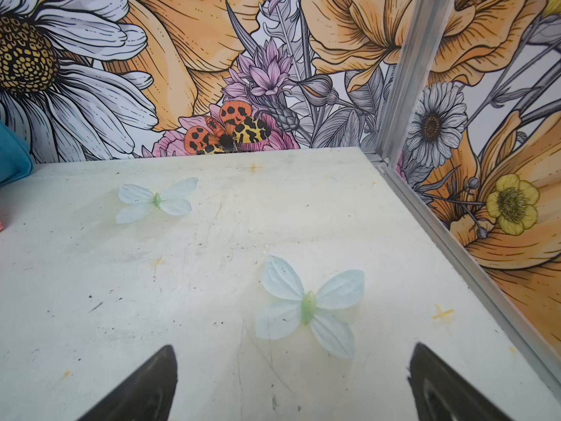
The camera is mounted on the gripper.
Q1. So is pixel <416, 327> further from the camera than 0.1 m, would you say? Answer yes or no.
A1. yes

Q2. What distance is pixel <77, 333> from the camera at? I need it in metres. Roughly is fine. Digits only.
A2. 0.20

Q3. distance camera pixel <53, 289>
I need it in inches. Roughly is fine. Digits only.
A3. 9

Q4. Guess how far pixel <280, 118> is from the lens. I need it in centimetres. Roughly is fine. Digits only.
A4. 43

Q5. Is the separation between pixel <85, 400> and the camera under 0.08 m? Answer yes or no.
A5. no

